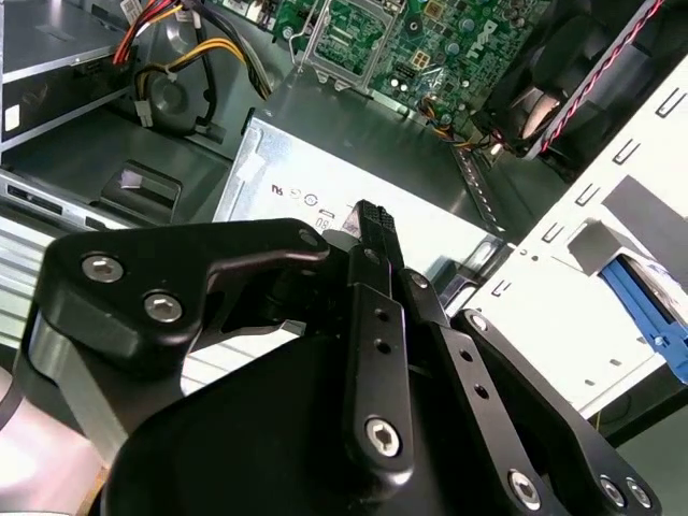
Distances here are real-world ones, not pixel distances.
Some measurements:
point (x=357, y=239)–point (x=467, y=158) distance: 20.3 cm
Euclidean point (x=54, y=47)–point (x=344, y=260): 22.9 cm
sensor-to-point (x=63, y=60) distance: 23.2 cm
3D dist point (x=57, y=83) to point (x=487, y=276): 25.6 cm
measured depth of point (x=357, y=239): 14.2 cm
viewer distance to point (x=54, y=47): 23.5 cm
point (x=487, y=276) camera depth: 21.8 cm
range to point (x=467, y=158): 31.3 cm
